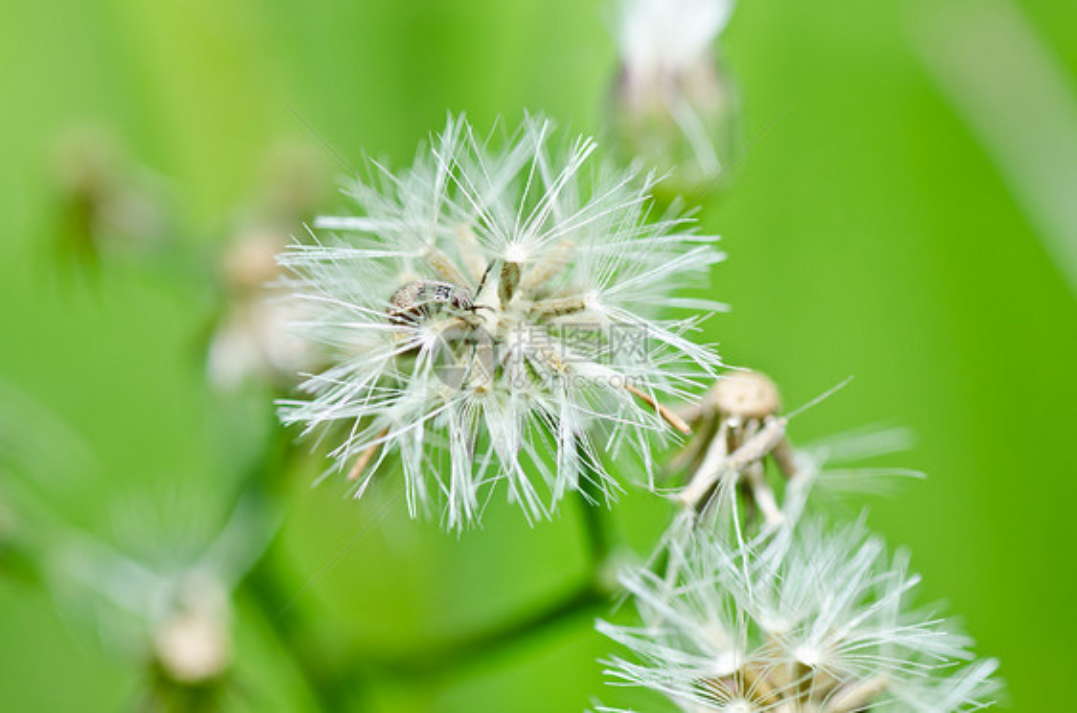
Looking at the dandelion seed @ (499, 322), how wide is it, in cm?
I'd estimate 2.0 cm.
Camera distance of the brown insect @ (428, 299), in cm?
It's 9.2 cm away.
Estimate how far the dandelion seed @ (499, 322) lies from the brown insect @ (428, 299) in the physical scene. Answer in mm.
Looks like 3 mm.
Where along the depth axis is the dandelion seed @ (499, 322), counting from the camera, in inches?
The camera is 3.7 in from the dandelion seed @ (499, 322).
